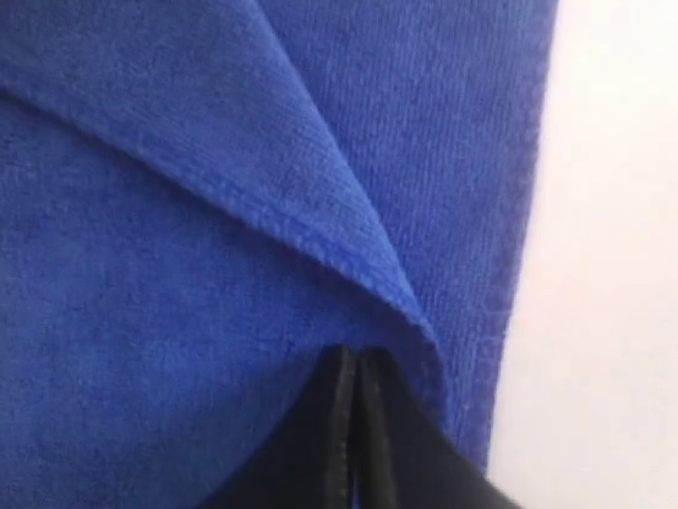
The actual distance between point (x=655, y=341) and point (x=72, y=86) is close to 5 inches.
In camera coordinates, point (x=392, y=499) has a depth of 3 inches.
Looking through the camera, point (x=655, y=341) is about 5 inches away.
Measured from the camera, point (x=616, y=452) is 5 inches away.
